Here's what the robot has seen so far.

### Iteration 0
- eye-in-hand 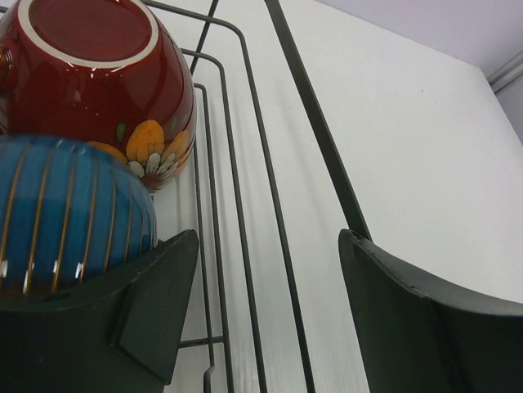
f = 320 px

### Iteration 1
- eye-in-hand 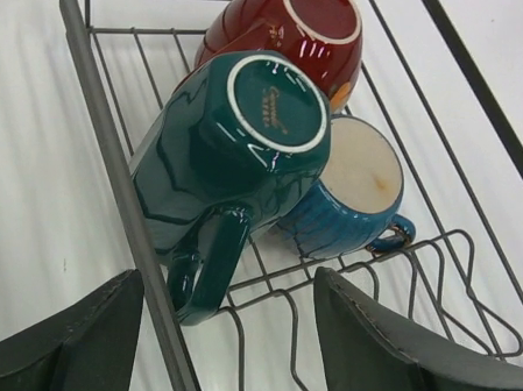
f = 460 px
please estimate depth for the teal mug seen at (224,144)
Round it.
Somewhere near 18 cm.
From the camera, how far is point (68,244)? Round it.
Estimated at 26 cm.
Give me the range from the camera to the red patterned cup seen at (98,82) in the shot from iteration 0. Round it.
Estimated at 11 cm.
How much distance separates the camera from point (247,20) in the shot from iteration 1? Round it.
Maybe 28 cm.
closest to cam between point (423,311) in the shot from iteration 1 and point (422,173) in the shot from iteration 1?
Point (423,311) in the shot from iteration 1 is the nearer one.
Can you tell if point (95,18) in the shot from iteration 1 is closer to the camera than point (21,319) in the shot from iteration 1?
No
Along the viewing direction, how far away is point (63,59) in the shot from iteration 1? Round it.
Estimated at 30 cm.
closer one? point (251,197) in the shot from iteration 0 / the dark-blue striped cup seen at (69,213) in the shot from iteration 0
The dark-blue striped cup seen at (69,213) in the shot from iteration 0, I think.
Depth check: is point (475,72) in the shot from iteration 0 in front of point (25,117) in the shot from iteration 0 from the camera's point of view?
No
